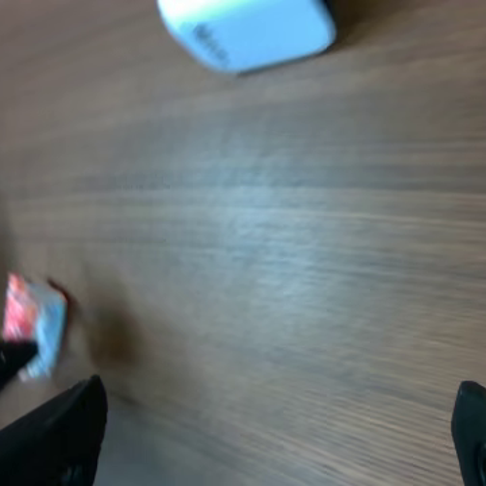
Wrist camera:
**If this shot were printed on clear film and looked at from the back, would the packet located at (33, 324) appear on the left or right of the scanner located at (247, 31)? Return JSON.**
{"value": "right"}

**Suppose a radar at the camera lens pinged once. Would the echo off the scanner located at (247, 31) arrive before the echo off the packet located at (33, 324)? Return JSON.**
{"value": "yes"}

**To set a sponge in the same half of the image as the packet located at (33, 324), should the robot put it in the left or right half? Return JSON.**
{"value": "left"}

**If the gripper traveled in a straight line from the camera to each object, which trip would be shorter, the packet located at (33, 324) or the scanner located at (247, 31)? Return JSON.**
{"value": "the scanner"}

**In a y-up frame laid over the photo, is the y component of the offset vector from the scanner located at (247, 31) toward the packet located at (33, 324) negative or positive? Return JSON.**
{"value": "negative"}

